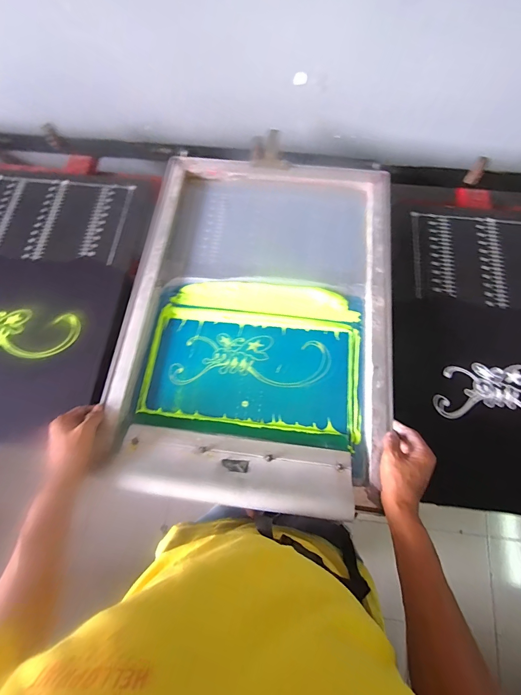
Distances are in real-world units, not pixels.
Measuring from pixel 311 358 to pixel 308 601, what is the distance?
352mm

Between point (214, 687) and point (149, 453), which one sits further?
point (149, 453)

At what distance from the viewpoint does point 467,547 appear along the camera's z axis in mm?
1186

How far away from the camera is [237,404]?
0.568 m

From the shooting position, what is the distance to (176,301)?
639mm

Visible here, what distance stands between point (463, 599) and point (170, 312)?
1.392m

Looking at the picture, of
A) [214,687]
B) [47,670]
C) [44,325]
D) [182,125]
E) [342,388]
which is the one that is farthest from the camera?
[182,125]

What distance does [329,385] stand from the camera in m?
0.575

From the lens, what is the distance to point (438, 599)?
0.385 meters

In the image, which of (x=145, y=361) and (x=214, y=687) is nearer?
(x=214, y=687)

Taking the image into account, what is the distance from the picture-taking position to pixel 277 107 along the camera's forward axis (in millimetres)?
763

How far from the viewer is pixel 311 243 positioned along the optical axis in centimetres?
70.0

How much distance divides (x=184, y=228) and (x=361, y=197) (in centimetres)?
36.8

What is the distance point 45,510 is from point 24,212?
63.9cm

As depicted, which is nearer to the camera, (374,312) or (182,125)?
(374,312)

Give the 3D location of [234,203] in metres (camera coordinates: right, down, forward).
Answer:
(-0.055, -0.308, 0.718)

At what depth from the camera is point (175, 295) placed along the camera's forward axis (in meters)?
0.642

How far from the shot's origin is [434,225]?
703 mm

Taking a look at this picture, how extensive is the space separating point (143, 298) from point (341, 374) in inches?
15.04

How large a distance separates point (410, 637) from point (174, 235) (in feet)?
2.351

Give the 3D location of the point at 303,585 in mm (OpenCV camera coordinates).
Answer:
(44, 242, 342)

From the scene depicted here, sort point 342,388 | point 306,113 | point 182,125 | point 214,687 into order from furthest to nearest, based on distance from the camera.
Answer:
1. point 182,125
2. point 306,113
3. point 342,388
4. point 214,687

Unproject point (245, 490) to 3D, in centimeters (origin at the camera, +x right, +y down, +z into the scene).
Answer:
(-2.1, 20.0, 47.2)
